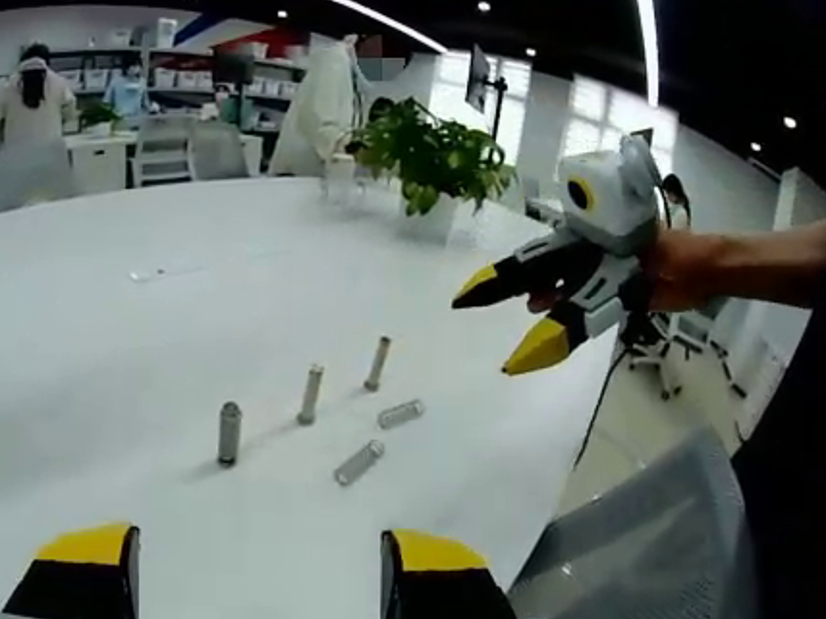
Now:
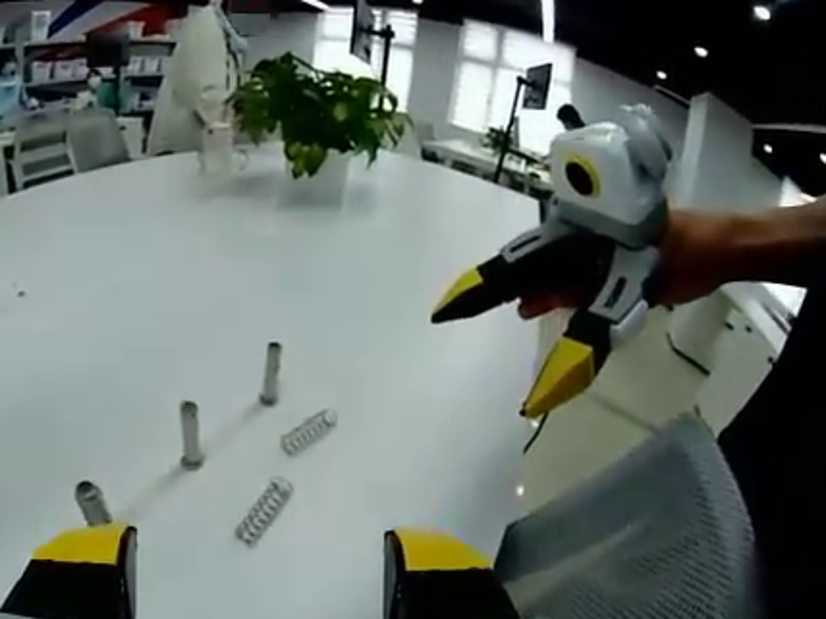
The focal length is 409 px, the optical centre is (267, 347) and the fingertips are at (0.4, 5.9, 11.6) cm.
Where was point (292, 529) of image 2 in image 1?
[379, 482]
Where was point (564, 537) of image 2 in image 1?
[589, 534]
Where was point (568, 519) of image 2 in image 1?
[593, 518]
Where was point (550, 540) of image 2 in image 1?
[580, 537]
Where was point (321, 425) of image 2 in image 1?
[411, 411]
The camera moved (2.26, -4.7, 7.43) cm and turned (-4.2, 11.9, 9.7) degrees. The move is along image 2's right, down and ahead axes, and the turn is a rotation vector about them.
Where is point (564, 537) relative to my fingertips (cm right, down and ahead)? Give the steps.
In image 1: (589, 534)
Lens distortion: too large to triangulate
Depth by eye ≈ 20.3 cm
Right of the camera ≈ 20.4 cm
Down from the camera ≈ 13.1 cm
Offset = (right, down, depth) − fingertips = (20.4, 13.1, 20.3) − (0.4, 5.9, 11.6) = (20.0, 7.2, 8.7) cm
Between the fingers? no
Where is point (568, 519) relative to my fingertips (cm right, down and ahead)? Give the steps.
In image 1: (593, 518)
Lens distortion: too large to triangulate
Depth by eye ≈ 20.5 cm
Right of the camera ≈ 20.6 cm
Down from the camera ≈ 11.8 cm
Offset = (right, down, depth) − fingertips = (20.6, 11.8, 20.5) − (0.4, 5.9, 11.6) = (20.2, 5.9, 8.9) cm
Between the fingers? no
